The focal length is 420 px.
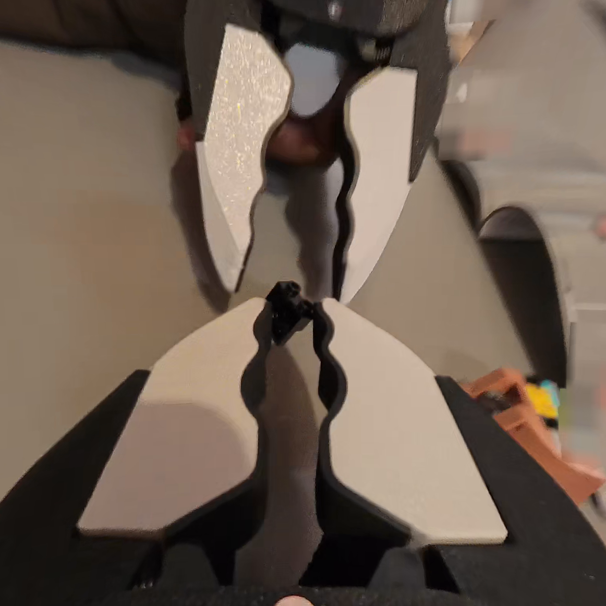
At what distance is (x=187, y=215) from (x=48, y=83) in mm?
124

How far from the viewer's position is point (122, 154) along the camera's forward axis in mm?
235

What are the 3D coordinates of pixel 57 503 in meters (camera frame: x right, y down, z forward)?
(-0.039, 0.032, 0.064)

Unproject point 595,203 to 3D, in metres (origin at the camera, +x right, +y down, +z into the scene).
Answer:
(0.201, -0.067, 0.298)

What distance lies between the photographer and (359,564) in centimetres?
14.8

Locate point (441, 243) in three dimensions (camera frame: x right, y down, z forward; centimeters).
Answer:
(8.4, -3.4, 25.9)

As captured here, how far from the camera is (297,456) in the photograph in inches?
6.57

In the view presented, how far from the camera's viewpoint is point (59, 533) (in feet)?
0.196

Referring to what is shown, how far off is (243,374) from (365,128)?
0.117m

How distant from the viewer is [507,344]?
0.228 m

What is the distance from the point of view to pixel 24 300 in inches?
6.89

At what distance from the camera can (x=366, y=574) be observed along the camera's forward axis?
0.483 feet

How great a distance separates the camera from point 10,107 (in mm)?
234

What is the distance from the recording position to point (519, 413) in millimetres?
155
